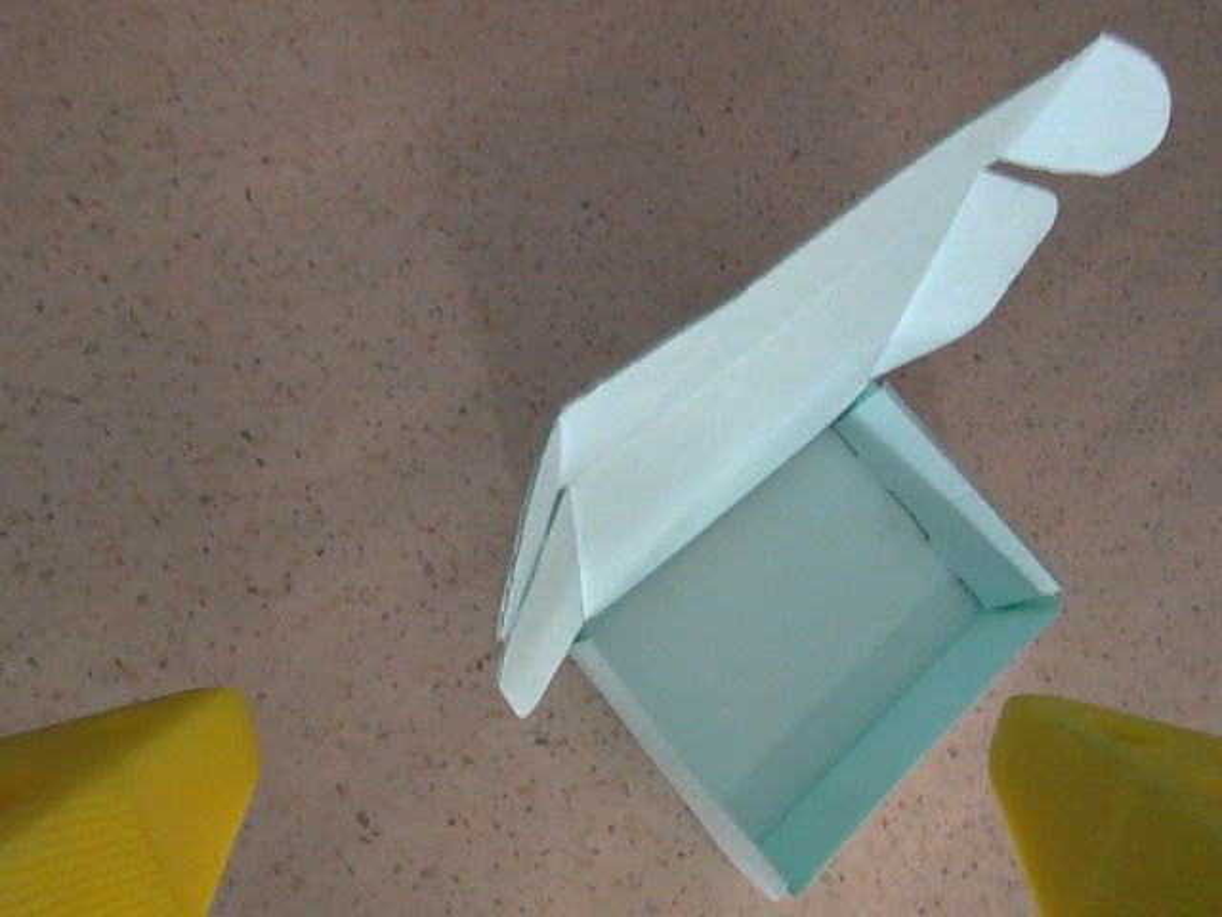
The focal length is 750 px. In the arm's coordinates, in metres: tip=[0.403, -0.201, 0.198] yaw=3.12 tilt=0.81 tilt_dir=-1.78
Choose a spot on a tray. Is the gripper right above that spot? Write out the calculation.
Tray: pixel (793, 640)
Going straight down, the gripper lands at: (525, 712)
Offset right in the picture ≈ 0.102 m
Offset up in the picture ≈ 0.026 m
Picture right, in the arm's axes = (cos(yaw), sin(yaw)) = (cos(3.12), sin(3.12)) = (-1.000, 0.022)
Picture up, in the arm's axes = (-sin(yaw), cos(yaw)) = (-0.022, -1.000)
Move = offset right · picture right + offset up · picture up = 0.102 · (-1.000, 0.022) + 0.026 · (-0.022, -1.000) = (-0.103, -0.024) m
Goal = tip + move = (0.403, -0.201) + (-0.103, -0.024) = (0.300, -0.225) m
Length of the move = √((-0.103)² + (-0.024)²) = 0.106 m
Lined up (within 0.02 m)? 0.106 ≥ 0.02, so no
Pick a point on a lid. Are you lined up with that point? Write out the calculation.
Lid: pixel (764, 402)
Going straight down, the gripper lands at: (525, 712)
Offset right in the picture ≈ 0.054 m
Offset up in the picture ≈ 0.081 m
Picture right, in the arm's axes = (cos(yaw), sin(yaw)) = (cos(3.12), sin(3.12)) = (-1.000, 0.022)
Picture up, in the arm's axes = (-sin(yaw), cos(yaw)) = (-0.022, -1.000)
Move = offset right · picture right + offset up · picture up = 0.054 · (-1.000, 0.022) + 0.081 · (-0.022, -1.000) = (-0.056, -0.080) m
Goal = tip + move = (0.403, -0.201) + (-0.056, -0.080) = (0.347, -0.281) m
Length of the move = √((-0.056)² + (-0.080)²) = 0.098 m
Lined up (within 0.02 m)? 0.098 ≥ 0.02, so no
